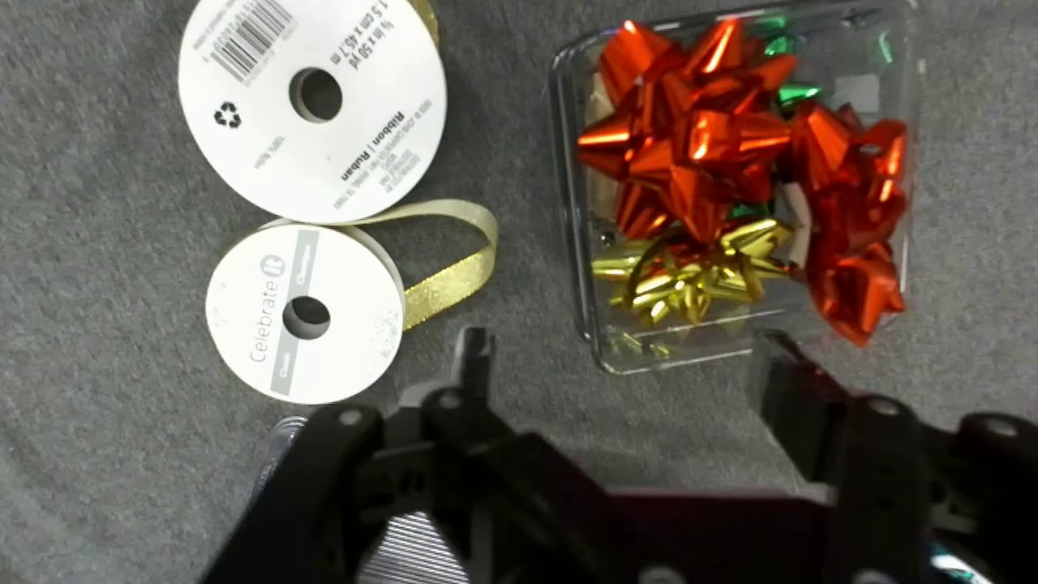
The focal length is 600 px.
Question: If detections are sorted by top-left-origin y in ascending order, which comes first, the barcode seen at (252, 36) or the small spool seen at (349, 324)?
Answer: the barcode

Question: Which way should the camera pan to push the barcode seen at (252, 36) further from the centre of the view, left or right?
Answer: right

Question: To slide the barcode seen at (252, 36) to the nearest side edge of the photo, which way should it move, right or left?
Answer: left

